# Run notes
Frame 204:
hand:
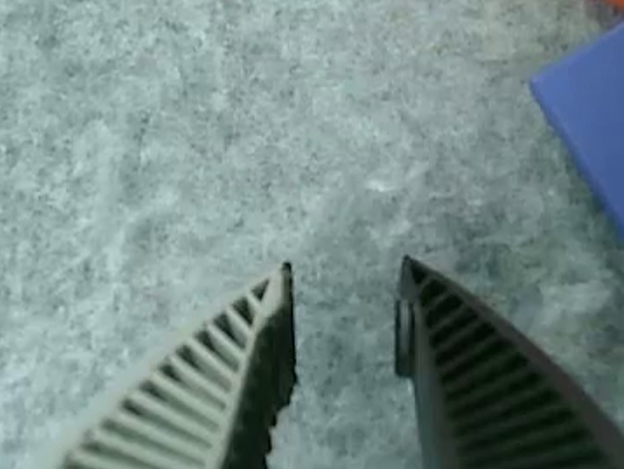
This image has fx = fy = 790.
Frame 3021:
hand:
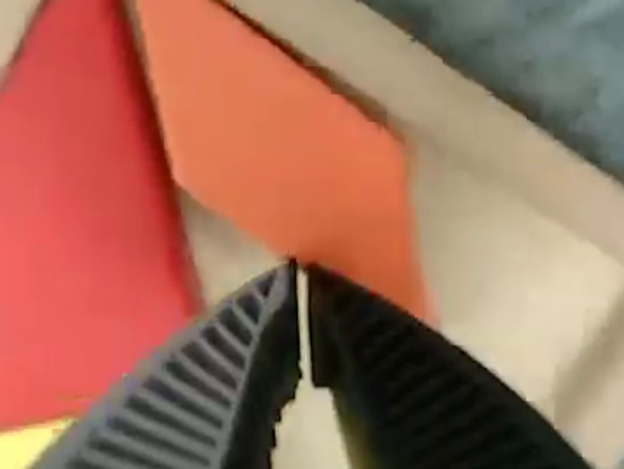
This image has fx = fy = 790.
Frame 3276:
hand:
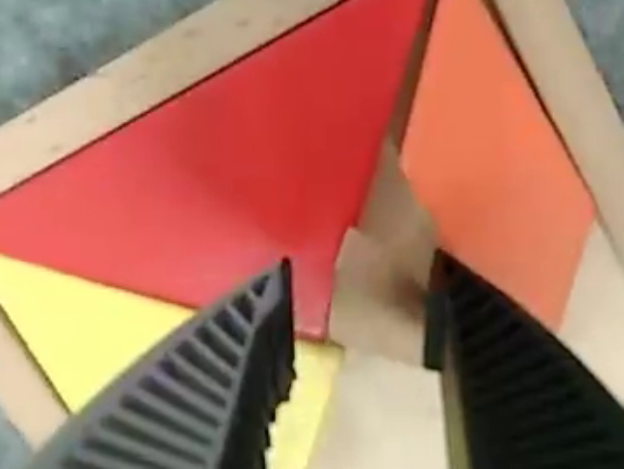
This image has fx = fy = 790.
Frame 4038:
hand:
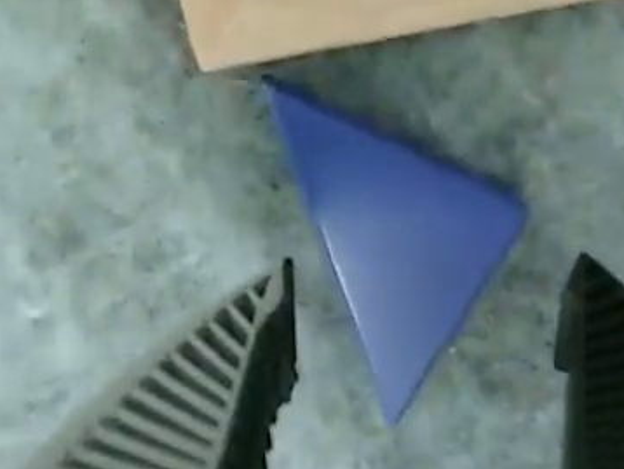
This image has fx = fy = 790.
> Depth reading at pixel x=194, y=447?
Pixel x=194, y=447 has a depth from the camera of 9.1 centimeters.
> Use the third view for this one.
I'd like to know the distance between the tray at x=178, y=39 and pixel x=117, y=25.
The vector from the tray at x=178, y=39 to pixel x=117, y=25 has a length of 1.5 centimeters.
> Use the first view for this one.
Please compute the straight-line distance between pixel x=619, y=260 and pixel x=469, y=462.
The actual distance between pixel x=619, y=260 and pixel x=469, y=462 is close to 7.4 centimeters.
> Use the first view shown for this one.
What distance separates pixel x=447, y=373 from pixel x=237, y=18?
The actual distance between pixel x=447, y=373 and pixel x=237, y=18 is close to 9.4 centimeters.
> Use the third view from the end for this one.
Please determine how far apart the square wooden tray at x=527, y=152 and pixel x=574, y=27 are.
The distance from the square wooden tray at x=527, y=152 to pixel x=574, y=27 is 2.1 centimeters.
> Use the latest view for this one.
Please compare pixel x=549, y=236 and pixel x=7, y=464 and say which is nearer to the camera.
Of pixel x=7, y=464 and pixel x=549, y=236, the one nearer the lens is pixel x=549, y=236.
